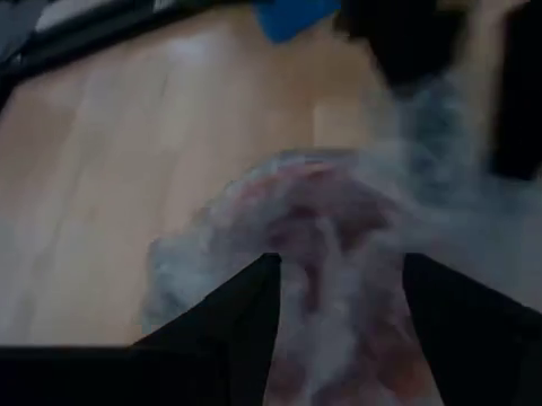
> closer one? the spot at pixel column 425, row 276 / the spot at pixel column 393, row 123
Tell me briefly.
The spot at pixel column 425, row 276, I think.
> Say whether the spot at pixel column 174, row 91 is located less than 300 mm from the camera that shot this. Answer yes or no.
No.
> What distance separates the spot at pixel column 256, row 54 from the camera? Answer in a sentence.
I'd say 371 mm.
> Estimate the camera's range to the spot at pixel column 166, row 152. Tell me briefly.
Somewhere near 362 mm.
